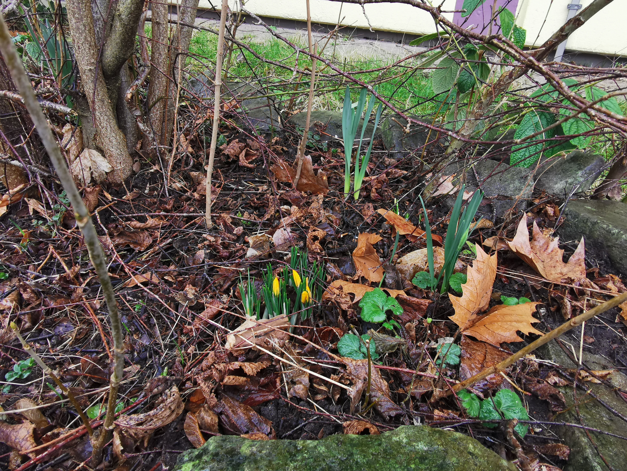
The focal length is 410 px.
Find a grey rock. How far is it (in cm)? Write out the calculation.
Pixel: (249, 103)
Edges: (194, 78), (280, 120)
Apparent span = sqrt((280 - 194)^2 + (120 - 78)^2) = 96 px
Actual span: about 28.0 cm
Depth = focal length * actual span / apparent span = 410 * 28.0 / 96 = 119.6 cm
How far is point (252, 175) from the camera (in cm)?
96.2
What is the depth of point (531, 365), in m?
0.574
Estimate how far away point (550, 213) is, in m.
0.818
